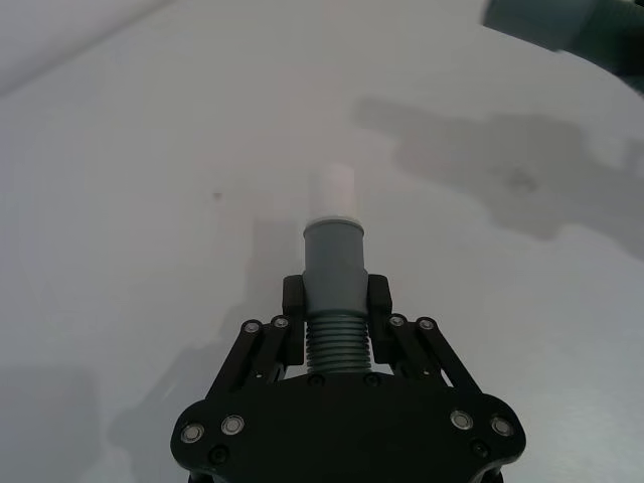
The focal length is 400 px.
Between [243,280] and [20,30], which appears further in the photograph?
[20,30]

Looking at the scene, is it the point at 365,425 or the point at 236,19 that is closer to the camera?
the point at 365,425

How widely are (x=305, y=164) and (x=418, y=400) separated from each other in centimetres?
17.0

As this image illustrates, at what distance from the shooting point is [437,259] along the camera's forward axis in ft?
0.692

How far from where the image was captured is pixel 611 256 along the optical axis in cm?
20.7

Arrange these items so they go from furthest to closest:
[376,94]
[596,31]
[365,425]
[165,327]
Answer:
[376,94]
[165,327]
[596,31]
[365,425]

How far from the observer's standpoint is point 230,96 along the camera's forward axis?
10.86 inches

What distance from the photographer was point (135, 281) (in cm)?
21.0

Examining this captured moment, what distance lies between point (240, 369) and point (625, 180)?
0.764ft

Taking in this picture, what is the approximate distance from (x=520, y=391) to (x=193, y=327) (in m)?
0.159

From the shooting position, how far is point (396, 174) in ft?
0.791

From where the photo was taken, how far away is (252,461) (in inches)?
3.56

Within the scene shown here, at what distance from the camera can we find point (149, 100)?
27.4 cm

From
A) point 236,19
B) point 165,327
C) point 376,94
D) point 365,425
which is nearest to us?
point 365,425

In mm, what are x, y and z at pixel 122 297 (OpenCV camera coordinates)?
(-104, 29, 206)

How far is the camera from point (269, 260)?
0.702ft

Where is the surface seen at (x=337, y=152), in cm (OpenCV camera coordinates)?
(1.0, -5.7, 25.0)

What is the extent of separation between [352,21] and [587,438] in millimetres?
313

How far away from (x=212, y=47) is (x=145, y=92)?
0.065 metres

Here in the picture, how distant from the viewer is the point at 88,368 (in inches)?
7.44

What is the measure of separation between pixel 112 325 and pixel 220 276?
0.193ft

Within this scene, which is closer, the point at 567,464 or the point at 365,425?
the point at 365,425

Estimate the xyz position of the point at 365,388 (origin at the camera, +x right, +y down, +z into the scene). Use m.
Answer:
(0.013, 0.042, 0.112)
